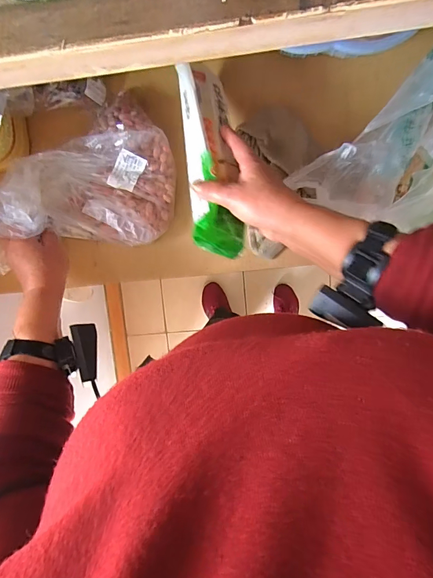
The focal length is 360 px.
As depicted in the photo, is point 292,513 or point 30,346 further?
point 30,346

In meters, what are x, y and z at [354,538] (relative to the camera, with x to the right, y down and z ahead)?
(0.052, 0.094, 0.130)

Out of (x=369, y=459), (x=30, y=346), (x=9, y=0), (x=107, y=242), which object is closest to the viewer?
(x=369, y=459)

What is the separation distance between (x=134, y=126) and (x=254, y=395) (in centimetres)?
43.6

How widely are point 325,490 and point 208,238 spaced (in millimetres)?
306

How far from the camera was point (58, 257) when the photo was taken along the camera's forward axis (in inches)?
18.20

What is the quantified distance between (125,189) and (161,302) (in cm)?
84.5

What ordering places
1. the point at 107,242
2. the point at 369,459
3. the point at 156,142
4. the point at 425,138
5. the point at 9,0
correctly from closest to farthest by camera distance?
the point at 369,459 → the point at 9,0 → the point at 425,138 → the point at 156,142 → the point at 107,242

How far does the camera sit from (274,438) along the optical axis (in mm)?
171

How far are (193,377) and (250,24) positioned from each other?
8.51 inches

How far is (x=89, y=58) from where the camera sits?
9.53 inches

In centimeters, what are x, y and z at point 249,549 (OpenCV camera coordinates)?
(1.3, 10.1, 13.4)

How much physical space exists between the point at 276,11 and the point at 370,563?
282 millimetres

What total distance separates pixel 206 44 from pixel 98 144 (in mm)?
304

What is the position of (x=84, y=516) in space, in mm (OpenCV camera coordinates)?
(-64, 110, 166)

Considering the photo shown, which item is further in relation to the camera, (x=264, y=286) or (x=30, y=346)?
(x=264, y=286)

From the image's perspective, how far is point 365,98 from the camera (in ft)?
1.747

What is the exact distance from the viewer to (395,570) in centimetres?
11.8

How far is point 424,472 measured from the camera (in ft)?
0.465

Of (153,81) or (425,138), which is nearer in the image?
(425,138)

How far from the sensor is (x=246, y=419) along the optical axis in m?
0.182

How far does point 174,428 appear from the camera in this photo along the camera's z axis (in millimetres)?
190

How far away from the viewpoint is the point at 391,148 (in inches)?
16.35
